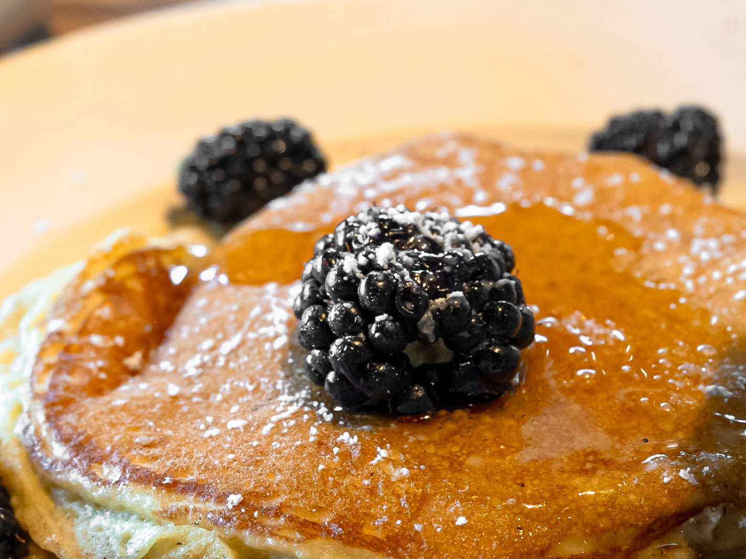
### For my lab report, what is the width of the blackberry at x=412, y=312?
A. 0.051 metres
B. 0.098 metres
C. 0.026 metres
C. 0.026 metres

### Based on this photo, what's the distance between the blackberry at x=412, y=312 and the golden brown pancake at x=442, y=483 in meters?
0.019 metres

